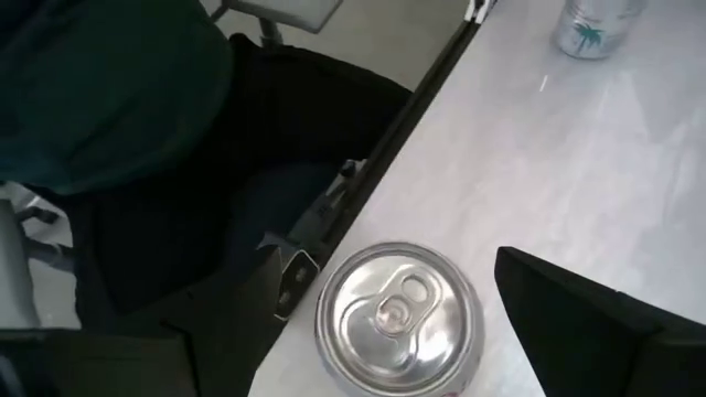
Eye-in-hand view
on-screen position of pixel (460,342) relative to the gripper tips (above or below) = below
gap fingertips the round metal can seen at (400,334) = 0.129 metres
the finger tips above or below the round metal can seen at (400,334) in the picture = above
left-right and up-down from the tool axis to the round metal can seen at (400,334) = 0.017 metres to the right, 0.099 metres down
